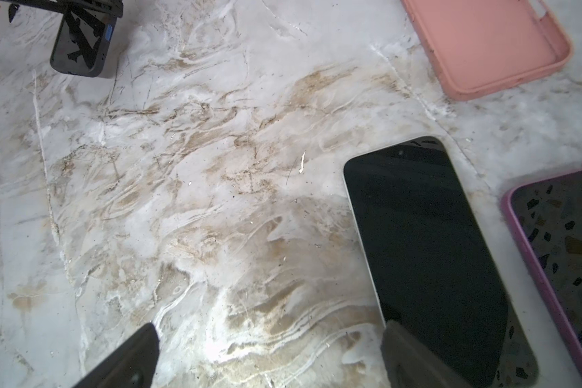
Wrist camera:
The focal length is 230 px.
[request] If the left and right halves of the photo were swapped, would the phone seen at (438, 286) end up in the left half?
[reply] yes
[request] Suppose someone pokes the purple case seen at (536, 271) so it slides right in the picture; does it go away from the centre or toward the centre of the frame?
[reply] away from the centre
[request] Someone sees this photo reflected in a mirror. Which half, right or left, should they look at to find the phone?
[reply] left
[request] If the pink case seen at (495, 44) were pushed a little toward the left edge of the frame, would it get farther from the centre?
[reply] no
